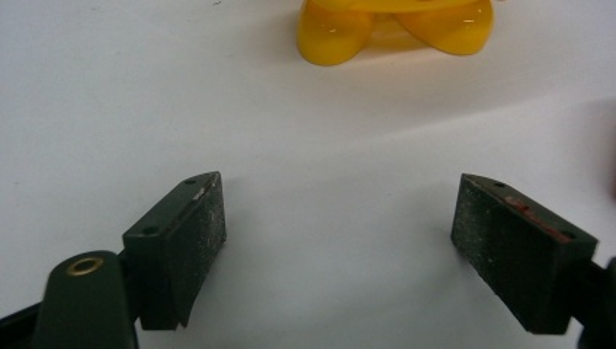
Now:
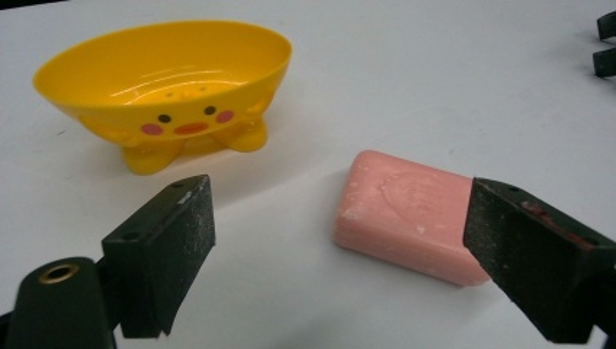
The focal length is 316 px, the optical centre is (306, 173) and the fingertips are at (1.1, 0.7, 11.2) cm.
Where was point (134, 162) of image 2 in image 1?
[311, 45]
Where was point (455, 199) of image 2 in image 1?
out of view
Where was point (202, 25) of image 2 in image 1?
out of view
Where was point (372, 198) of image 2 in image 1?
out of view
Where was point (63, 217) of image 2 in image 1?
[226, 102]
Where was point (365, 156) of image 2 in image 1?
out of view
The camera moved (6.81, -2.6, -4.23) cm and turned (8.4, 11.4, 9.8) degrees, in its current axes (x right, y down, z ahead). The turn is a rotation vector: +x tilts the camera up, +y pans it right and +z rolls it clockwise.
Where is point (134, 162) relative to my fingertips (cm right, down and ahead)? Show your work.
In image 1: (311, 45)
Lens distortion: small
With the camera's turn undone = (311, 45) rotated by (-8.4, -11.4, -9.8) degrees = (231, 100)
Parallax in x = 231 - 134 = 97 px
Pixels from centre = 231 - 306 = -75 px
Depth = (focal length * move right - pixels from centre * move ahead) / parallax = (316 * 6.81 - (-75) * (-4.23)) / 97 = (2151.96 - 317.25) / 97 = 1834.71 / 97 = 18.9 cm
Right of the camera = (x - centre x) * depth / focal length = (134 - 306) * 18.9 / 316 = -10.3 cm
Down from the camera = (y - centre y) * depth / focal length = (162 - 173) * 18.9 / 316 = -0.7 cm
From the fingertips = (right, down, depth) - fingertips = (-10.3, -0.7, 18.9) - (1.1, 0.7, 11.2) = (-11.4, -1.4, 7.7) cm
Between the fingers? no
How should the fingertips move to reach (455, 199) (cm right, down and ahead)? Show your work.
In image 1: out of view, so can't triangulate
Depth by eye: about 15.2 cm
Right of the camera = (x - centre x) * depth / focal length = (455 - 306) * 15.2 / 316 = 7.2 cm
Down from the camera = (y - centre y) * depth / focal length = (199 - 173) * 15.2 / 316 = 1.3 cm
From the fingertips = (right, down, depth) - fingertips = (7.2, 1.3, 15.2) - (1.1, 0.7, 11.2) = (6.1, 0.6, 4.0) cm
Between the fingers? no
